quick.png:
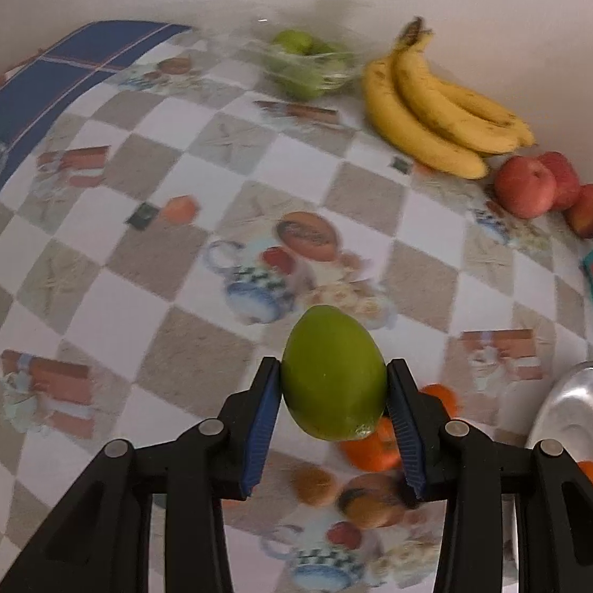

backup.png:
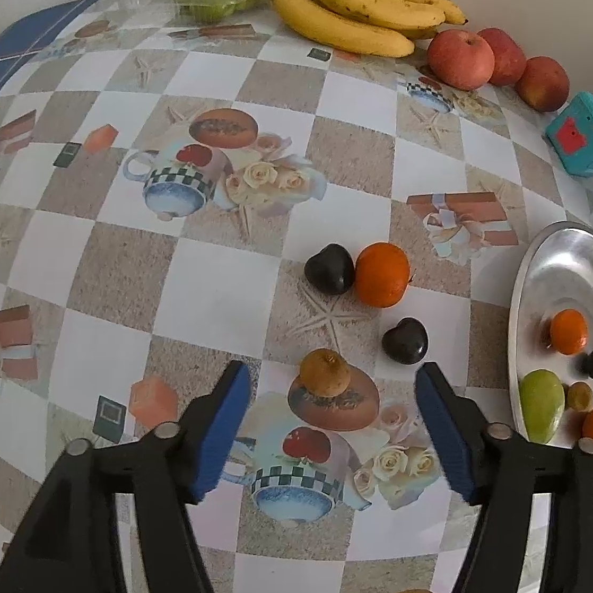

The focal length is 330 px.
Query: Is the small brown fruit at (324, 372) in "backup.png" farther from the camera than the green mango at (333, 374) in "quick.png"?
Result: Yes.
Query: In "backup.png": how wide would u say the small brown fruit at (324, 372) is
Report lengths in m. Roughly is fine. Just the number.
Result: 0.03
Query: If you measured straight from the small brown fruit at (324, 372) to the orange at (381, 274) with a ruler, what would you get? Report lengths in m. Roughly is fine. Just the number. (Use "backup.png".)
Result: 0.06
